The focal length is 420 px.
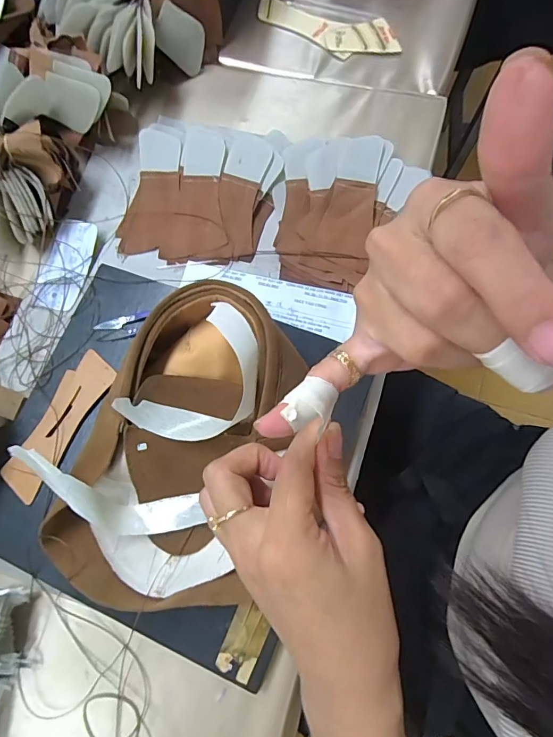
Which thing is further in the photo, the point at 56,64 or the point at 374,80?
the point at 374,80

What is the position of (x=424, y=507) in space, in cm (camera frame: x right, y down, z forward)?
(14.8, 14.3, 43.7)

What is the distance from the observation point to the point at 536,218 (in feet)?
0.520

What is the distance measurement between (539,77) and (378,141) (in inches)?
15.25

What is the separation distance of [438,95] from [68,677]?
0.722 metres

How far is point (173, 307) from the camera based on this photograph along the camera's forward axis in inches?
13.97

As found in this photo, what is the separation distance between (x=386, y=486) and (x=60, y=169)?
0.500 meters

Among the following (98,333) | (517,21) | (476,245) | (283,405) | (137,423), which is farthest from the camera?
(517,21)

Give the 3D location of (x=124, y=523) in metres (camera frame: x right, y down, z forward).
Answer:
(-0.130, 0.133, 0.347)

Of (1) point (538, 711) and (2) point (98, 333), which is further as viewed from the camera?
(2) point (98, 333)

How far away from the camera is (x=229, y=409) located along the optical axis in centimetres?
36.4

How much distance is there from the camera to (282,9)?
0.575 meters

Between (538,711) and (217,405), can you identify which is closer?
(538,711)

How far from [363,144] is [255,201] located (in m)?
0.130

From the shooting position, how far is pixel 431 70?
54.5cm

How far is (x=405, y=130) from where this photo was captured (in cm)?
51.3

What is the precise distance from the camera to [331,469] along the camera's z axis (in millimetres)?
209

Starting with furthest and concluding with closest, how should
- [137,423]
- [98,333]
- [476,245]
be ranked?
[98,333] → [137,423] → [476,245]

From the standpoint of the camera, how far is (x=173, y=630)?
0.348 meters

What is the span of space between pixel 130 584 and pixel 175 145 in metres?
0.468

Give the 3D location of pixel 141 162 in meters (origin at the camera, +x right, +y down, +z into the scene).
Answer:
(-0.159, -0.238, 0.497)

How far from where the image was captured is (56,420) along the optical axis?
1.273 ft

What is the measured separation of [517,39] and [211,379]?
2.914 feet
